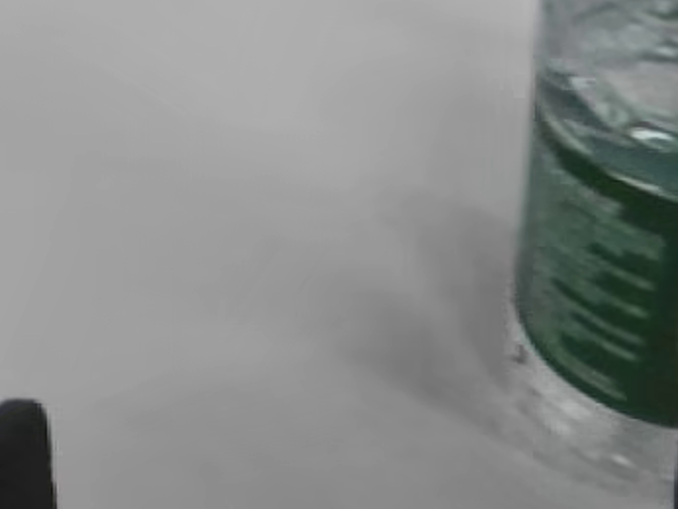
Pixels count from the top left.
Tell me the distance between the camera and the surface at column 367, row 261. around 244 millimeters
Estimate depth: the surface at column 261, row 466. around 207 millimeters
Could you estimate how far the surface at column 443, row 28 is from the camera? around 315 millimeters
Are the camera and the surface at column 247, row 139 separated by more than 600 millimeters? nope
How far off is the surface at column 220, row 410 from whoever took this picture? around 217 millimeters
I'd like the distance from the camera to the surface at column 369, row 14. around 323 millimeters
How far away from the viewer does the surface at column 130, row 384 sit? around 222 millimeters
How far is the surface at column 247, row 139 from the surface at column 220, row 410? around 92 millimeters
